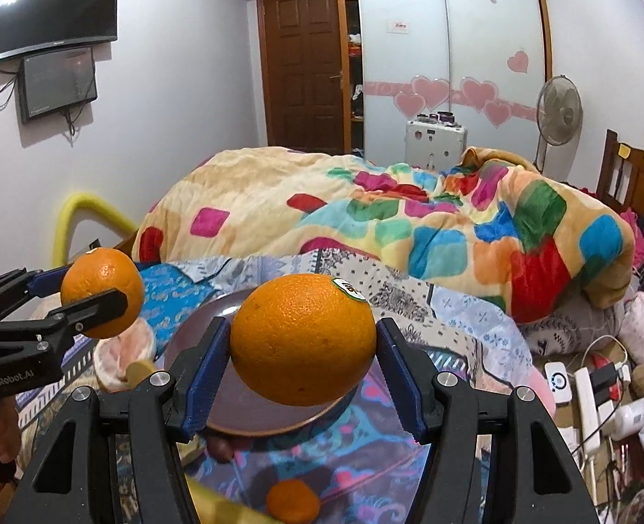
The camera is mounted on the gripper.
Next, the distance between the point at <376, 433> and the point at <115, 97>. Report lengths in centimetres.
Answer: 166.0 cm
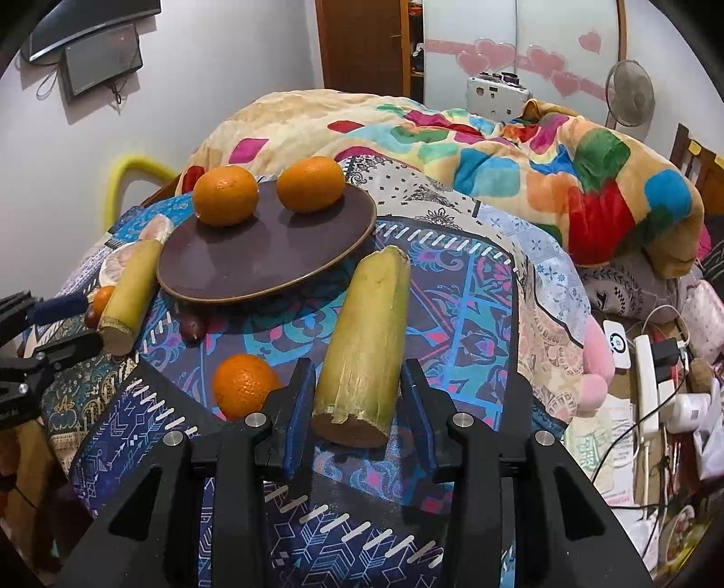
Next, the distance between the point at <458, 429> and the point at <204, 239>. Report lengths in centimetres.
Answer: 25.7 cm
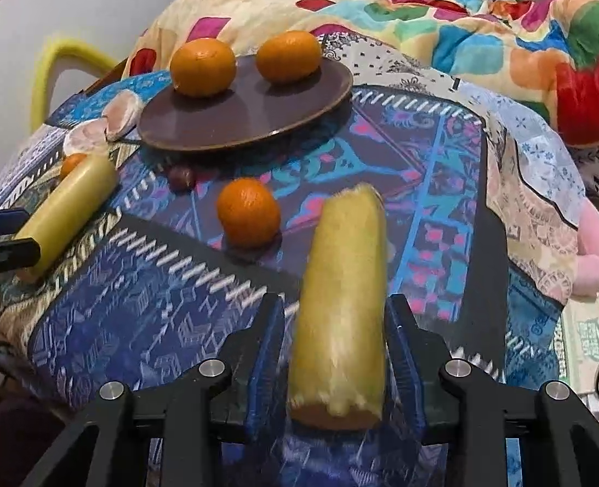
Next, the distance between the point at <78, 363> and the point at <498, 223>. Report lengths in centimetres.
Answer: 25.9 cm
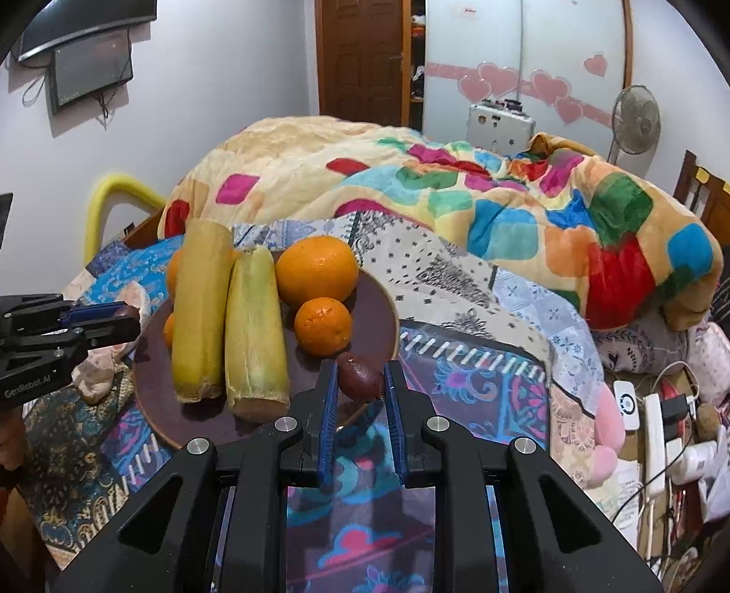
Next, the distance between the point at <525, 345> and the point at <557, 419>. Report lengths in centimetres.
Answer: 19.2 cm
